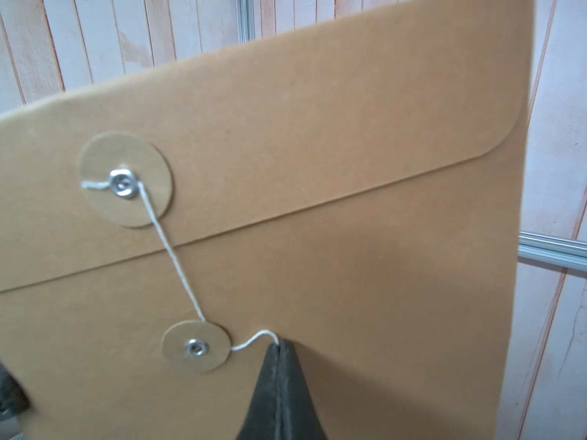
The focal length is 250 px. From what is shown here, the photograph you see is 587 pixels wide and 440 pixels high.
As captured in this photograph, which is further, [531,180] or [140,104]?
[531,180]

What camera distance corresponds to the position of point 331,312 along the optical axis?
0.288 ft

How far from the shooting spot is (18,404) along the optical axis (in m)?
0.089

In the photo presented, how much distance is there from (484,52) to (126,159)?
0.102 meters

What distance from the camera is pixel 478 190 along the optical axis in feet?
0.261

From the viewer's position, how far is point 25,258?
3.08 inches

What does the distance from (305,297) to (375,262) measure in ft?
0.086

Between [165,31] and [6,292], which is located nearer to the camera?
[6,292]

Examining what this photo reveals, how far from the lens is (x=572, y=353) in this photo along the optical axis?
0.403m

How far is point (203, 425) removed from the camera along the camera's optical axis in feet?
0.332

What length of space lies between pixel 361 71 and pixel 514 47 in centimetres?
4.1

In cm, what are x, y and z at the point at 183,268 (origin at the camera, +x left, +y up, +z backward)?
(3.6, -1.5, -7.9)

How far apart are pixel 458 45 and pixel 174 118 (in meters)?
0.078

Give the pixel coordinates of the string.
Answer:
(175, 261)

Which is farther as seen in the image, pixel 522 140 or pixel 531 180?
pixel 531 180

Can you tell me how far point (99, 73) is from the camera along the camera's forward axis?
0.532 m

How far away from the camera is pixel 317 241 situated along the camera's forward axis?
81mm

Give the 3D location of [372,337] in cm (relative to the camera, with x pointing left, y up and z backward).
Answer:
(-2.8, -4.0, -9.1)
